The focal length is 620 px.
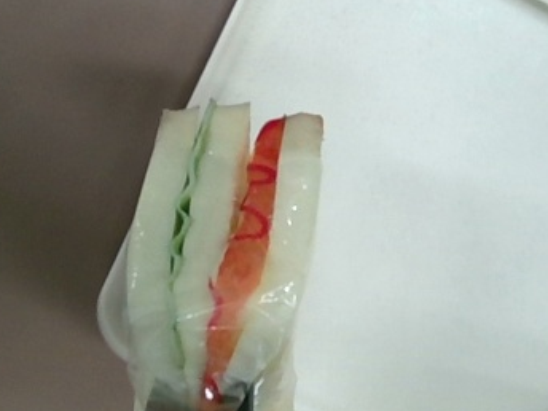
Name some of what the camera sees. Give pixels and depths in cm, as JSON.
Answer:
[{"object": "cream tray", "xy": [521, 201], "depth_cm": 31.6}, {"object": "sandwich", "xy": [227, 241], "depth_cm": 15.0}]

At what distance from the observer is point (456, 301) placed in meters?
0.34

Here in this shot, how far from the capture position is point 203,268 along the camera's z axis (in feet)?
0.48

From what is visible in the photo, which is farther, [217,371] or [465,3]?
[465,3]

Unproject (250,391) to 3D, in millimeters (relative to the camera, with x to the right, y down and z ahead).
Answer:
(-5, 40, 137)

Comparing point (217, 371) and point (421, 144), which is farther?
point (421, 144)

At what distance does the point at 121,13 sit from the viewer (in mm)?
301

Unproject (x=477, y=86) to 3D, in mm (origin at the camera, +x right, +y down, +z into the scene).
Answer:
(100, -59, 300)

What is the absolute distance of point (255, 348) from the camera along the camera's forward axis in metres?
0.14

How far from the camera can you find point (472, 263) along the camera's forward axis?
328 millimetres

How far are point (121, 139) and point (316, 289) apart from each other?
0.13 m

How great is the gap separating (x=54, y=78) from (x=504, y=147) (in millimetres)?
231

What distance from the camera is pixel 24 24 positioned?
306 mm

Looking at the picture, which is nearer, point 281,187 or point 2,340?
point 281,187

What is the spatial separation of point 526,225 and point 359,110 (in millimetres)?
107

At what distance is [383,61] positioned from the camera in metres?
0.30

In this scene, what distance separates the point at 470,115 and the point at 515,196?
0.162 ft

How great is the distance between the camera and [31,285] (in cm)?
35.1
